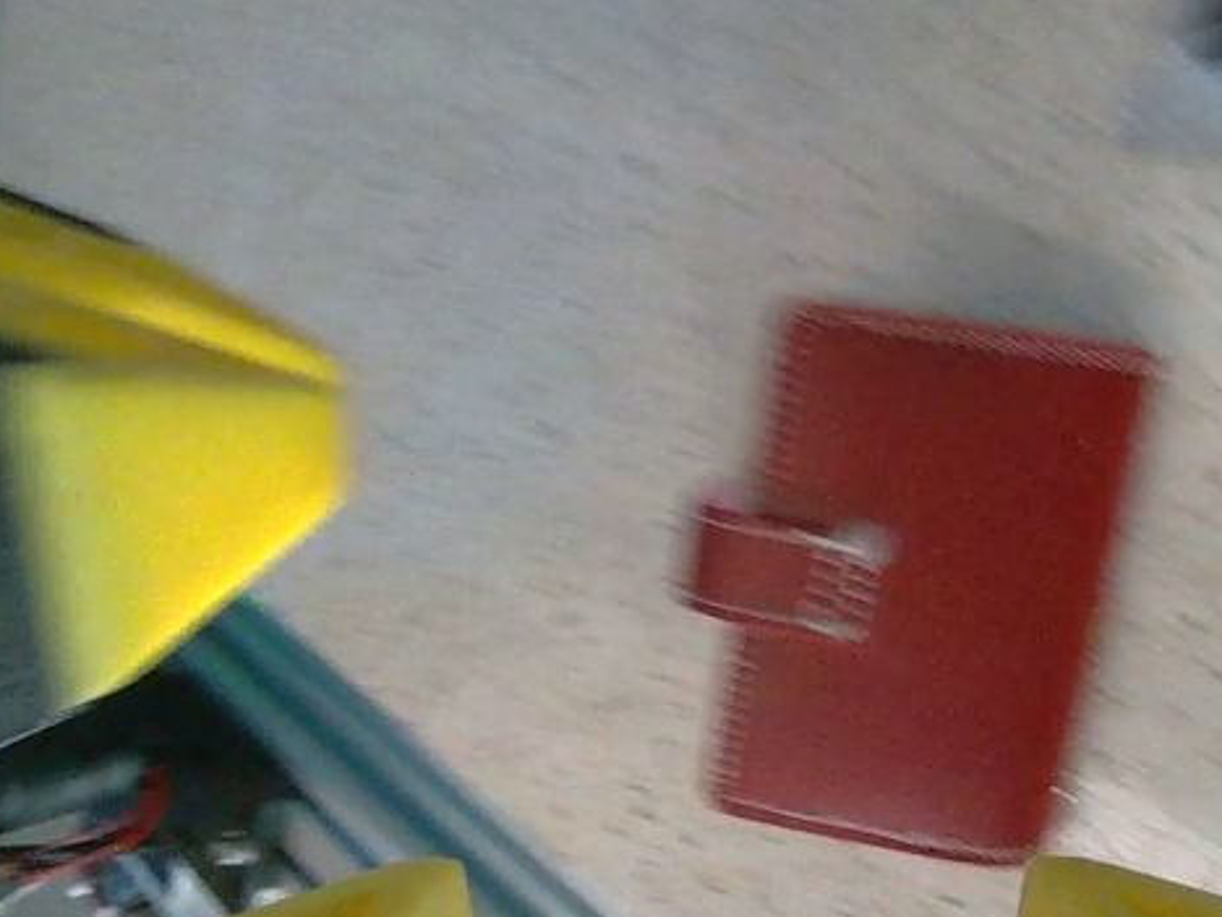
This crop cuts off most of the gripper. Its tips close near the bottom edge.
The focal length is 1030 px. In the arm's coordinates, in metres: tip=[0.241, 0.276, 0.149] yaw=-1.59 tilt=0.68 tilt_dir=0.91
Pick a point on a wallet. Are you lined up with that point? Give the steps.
Wallet: pixel (899, 568)
Spot straight below the gripper: (1093, 662)
Offset right in the picture ≈ -0.030 m
Offset up in the picture ≈ 0.018 m
Picture right, in the arm's axes = (cos(yaw), sin(yaw)) = (cos(-1.59), sin(-1.59)) = (-0.019, -1.000)
Picture up, in the arm's axes = (-sin(yaw), cos(yaw)) = (1.000, -0.019)
Move = offset right · picture right + offset up · picture up = -0.030 · (-0.019, -1.000) + 0.018 · (1.000, -0.019) = (0.019, 0.030) m
New position = tip + move = (0.241, 0.276) + (0.019, 0.030) = (0.260, 0.306) m
Length of the move = √(0.019² + 0.030²) = 0.036 m
Lined up (within 0.02 m)? 0.036 ≥ 0.02, so no
